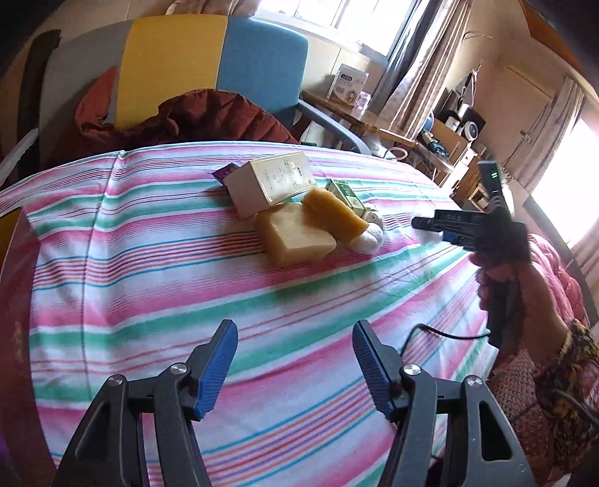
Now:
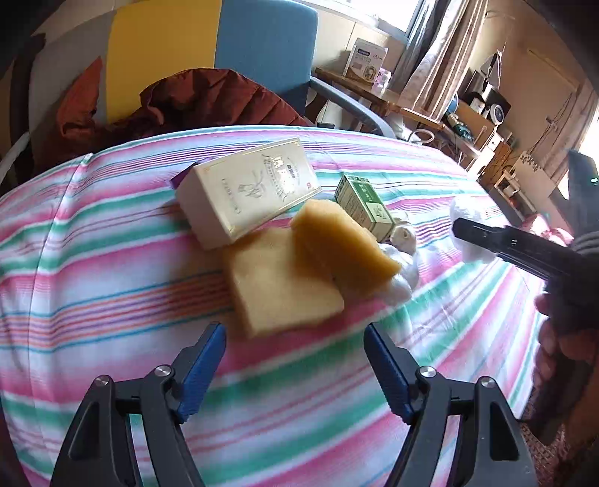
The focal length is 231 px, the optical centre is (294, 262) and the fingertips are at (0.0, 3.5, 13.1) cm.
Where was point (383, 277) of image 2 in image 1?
[359, 230]
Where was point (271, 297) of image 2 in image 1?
[296, 233]
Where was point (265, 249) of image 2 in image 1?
[287, 212]
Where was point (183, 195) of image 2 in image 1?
[232, 179]
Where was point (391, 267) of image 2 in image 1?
[363, 224]
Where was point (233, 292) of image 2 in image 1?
[269, 236]
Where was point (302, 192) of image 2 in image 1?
[306, 185]
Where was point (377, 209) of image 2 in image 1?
[353, 200]
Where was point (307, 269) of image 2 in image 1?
[314, 223]
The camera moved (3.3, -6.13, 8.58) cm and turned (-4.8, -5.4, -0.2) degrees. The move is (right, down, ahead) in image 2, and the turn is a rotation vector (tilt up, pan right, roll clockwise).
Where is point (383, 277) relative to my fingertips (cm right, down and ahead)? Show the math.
Match in image 1: (359, 230)
Lens distortion: small
Corrected for the turn = (359, 230) rotated by (4.8, 5.4, 0.2) degrees = (385, 209)
Parallax in y = 209 − 277 = -68 px
Pixels from centre = 209 − 262 = -53 px
Depth = (focal length × move down − pixels from centre × move ahead) ÷ parallax = (231 × (-6.13) − (-53) × 8.58) ÷ (-68) = (-1416.03 − (-454.74)) ÷ (-68) = -961.29 ÷ (-68) = 14.1 cm
Right of the camera ≈ 5.8 cm
Down from the camera ≈ 0.9 cm
Offset = (right, down, depth) − fingertips = (5.8, 0.9, 14.1) − (0.0, 3.5, 13.1) = (5.8, -2.6, 1.0) cm
Would the fingertips close on that exact spot? no
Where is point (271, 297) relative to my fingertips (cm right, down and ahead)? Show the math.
Match in image 1: (296, 233)
Lens distortion: small
Corrected for the turn = (296, 233) rotated by (4.8, 5.4, 0.2) degrees = (318, 213)
Parallax in y = 213 − 297 = -84 px
Pixels from centre = 213 − 262 = -49 px
Depth = (focal length × move down − pixels from centre × move ahead) ÷ parallax = (231 × (-6.13) − (-49) × 8.58) ÷ (-84) = (-1416.03 − (-420.42)) ÷ (-84) = -995.61 ÷ (-84) = 11.9 cm
Right of the camera = (x − centre x) × depth ÷ focal length = (271 − 294) × 11.9 ÷ 231 = -1.2 cm
Down from the camera = (y − centre y) × depth ÷ focal length = (297 − 262) × 11.9 ÷ 231 = 1.8 cm
Offset = (right, down, depth) − fingertips = (-1.2, 1.8, 11.9) − (0.0, 3.5, 13.1) = (-1.2, -1.7, -1.2) cm
Would the fingertips close on that exact spot? no
